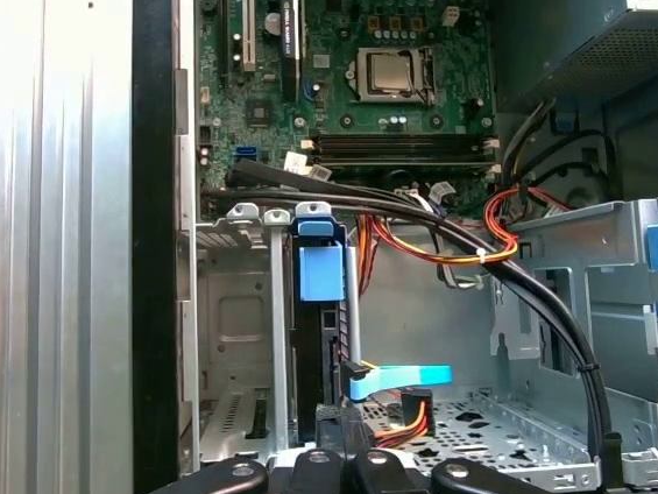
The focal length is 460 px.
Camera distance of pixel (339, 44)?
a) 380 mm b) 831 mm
a

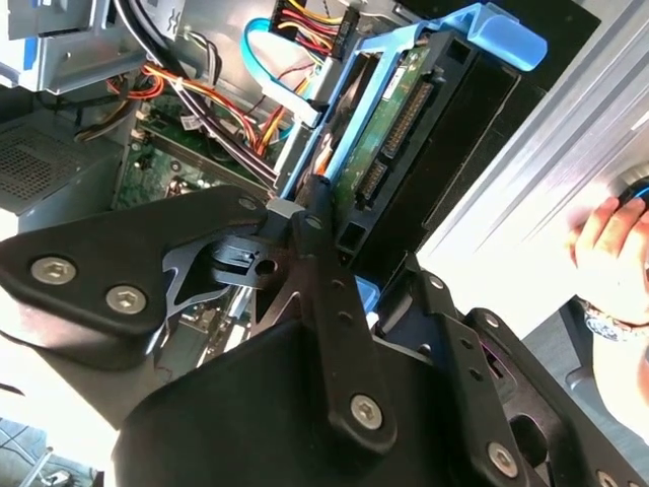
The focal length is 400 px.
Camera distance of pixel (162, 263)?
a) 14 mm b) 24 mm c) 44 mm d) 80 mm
d

